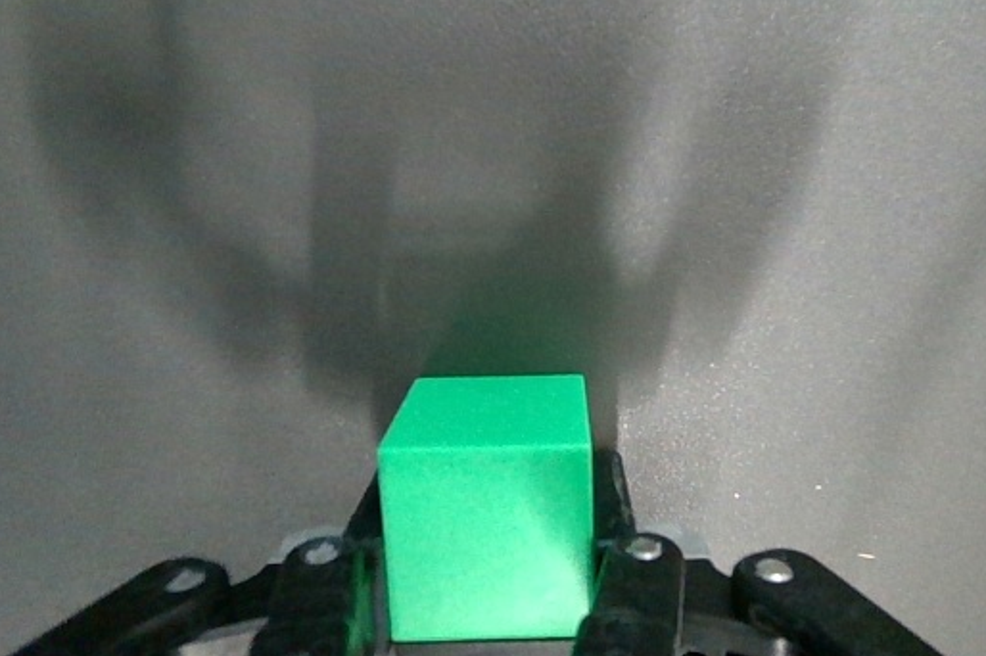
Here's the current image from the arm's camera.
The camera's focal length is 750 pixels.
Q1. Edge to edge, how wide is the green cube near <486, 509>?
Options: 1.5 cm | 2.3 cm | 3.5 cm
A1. 3.5 cm

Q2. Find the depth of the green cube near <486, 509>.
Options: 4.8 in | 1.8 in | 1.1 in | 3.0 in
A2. 4.8 in

